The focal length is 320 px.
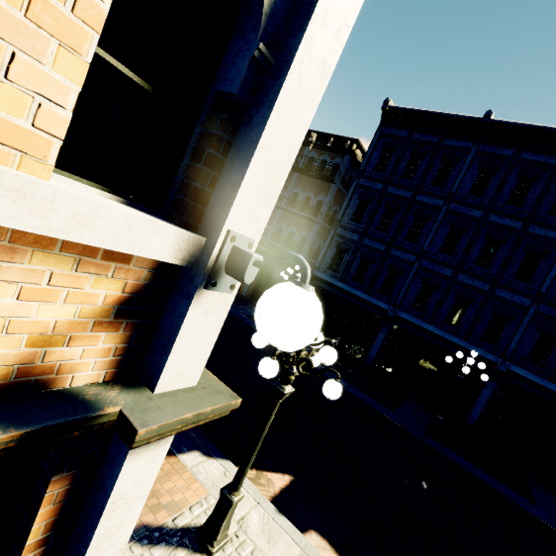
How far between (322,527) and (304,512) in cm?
39

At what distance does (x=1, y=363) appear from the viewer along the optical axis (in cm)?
118

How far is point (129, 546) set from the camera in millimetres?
4089

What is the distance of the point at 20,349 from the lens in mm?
1212

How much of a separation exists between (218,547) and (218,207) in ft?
16.7

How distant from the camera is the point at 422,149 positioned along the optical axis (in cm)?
1634

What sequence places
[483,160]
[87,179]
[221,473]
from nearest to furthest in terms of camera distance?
[87,179], [221,473], [483,160]

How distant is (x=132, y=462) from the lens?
173cm

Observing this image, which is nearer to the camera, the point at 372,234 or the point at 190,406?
the point at 190,406

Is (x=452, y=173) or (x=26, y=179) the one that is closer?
(x=26, y=179)

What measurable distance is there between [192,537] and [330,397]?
303cm

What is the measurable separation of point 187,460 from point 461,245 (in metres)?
14.7

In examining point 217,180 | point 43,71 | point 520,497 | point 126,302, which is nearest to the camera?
point 43,71

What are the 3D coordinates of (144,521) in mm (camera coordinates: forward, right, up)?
(4495, -1893, -3476)

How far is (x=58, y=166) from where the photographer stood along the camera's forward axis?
48.1 inches

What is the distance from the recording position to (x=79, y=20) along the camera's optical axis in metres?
0.97

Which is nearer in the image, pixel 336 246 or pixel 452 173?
pixel 452 173

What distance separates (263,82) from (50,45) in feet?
2.86

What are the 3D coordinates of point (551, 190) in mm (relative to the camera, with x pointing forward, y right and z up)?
(13429, 11754, 3757)

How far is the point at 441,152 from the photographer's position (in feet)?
52.4

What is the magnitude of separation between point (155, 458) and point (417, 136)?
18.8 metres

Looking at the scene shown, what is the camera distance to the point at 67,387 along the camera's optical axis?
1.43 m

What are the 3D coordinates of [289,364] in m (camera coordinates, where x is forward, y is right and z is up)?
(4.19, 0.15, -1.15)
